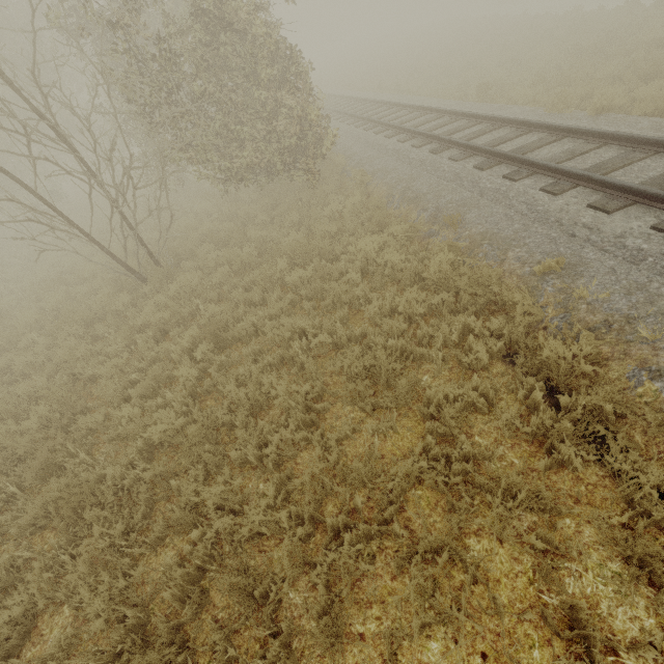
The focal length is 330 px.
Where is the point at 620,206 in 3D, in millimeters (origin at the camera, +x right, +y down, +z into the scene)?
(4287, -1855, 4926)

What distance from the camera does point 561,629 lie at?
2576mm

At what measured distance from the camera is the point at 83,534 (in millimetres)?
4039

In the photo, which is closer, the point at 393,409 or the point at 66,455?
the point at 393,409

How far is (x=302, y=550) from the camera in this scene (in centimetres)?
347

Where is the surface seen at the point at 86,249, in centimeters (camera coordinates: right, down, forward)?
(-863, -290, 1168)

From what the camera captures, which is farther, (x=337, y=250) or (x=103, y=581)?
(x=337, y=250)

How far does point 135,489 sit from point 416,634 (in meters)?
3.59

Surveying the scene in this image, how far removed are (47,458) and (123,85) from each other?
7437mm

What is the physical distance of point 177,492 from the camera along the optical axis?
4.12 m

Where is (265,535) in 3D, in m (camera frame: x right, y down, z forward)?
(-0.70, 2.13, 3.47)

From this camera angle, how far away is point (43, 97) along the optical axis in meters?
6.62

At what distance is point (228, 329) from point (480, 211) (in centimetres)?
531

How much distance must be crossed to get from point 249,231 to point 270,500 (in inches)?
293

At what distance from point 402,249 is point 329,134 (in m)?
5.18

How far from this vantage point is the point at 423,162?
8.73 meters

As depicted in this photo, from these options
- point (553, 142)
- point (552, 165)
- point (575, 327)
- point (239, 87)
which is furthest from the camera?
point (239, 87)

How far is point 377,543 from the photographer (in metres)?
3.18

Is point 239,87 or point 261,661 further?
point 239,87

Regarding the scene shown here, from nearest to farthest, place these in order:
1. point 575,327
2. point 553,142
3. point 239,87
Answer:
point 575,327 → point 553,142 → point 239,87

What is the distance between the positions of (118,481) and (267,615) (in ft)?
9.49

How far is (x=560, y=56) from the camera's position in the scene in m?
13.8

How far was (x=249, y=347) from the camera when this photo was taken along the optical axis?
5641mm
